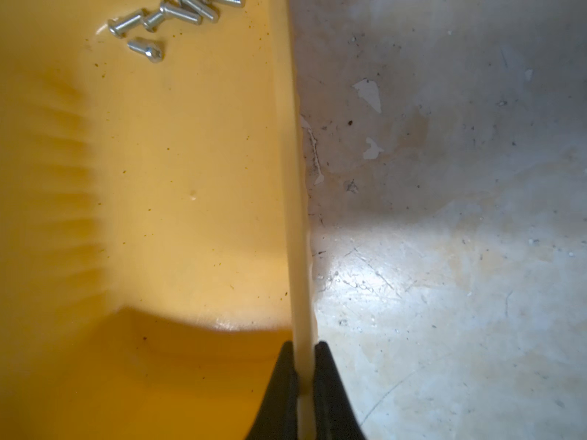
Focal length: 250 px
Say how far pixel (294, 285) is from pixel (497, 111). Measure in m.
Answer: My estimate is 0.140 m.
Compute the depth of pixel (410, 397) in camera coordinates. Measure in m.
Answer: Pixel (410, 397) sits about 0.175 m away.
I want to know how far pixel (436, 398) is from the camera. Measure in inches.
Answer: The depth is 6.8 in.
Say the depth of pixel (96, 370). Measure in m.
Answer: I'd estimate 0.165 m.
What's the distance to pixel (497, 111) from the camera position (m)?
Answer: 0.130 m.
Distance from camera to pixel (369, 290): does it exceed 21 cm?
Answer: No.
